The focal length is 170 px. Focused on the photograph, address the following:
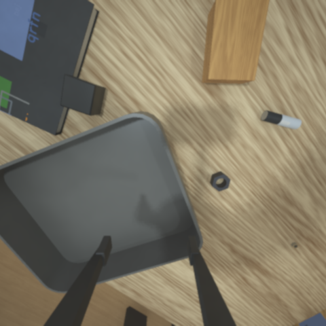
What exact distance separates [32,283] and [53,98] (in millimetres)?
1597

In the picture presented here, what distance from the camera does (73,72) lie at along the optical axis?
201mm

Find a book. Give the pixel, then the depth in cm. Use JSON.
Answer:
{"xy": [19, 54], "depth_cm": 19.5}

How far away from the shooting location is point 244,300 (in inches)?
14.35

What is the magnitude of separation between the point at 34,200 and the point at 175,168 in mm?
244

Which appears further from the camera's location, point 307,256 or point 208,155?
point 307,256

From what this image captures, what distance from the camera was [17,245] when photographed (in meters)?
0.25

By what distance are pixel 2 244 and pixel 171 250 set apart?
138.7 centimetres

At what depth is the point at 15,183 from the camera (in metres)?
0.26

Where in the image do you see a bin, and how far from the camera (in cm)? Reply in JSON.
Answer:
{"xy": [91, 203], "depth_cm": 27.7}

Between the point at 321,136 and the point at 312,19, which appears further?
the point at 321,136

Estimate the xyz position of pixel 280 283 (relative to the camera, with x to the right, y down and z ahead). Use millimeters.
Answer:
(249, 254, 346)

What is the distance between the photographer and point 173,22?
19.6cm

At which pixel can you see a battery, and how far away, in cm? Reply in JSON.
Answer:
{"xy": [280, 119], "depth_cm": 22.0}

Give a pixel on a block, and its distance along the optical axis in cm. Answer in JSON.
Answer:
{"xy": [82, 95], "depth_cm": 19.1}

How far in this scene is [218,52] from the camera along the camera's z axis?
0.18 meters

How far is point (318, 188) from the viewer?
27.0 centimetres

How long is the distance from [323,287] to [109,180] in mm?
498

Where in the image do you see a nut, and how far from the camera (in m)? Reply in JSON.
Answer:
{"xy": [222, 184], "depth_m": 0.261}

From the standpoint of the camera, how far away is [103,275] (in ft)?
0.90

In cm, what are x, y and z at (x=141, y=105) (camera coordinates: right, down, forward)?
(-3.0, -7.8, 22.8)

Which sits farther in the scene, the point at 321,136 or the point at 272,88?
the point at 321,136
